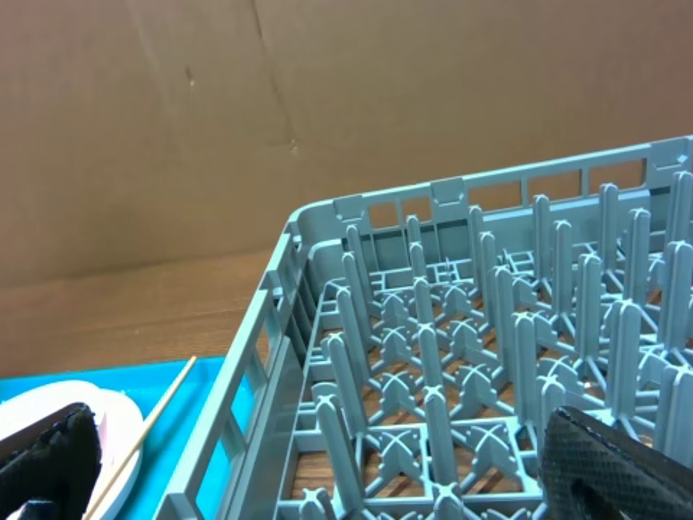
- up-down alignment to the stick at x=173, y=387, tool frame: 0.178 m down.
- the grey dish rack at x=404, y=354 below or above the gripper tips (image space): Above.
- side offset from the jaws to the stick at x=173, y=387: 0.118 m left.
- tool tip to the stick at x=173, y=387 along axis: 0.224 m.
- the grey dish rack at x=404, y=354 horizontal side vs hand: Right.
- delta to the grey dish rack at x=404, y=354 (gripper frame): 0.065 m right, then 0.149 m down, then 0.231 m forward.
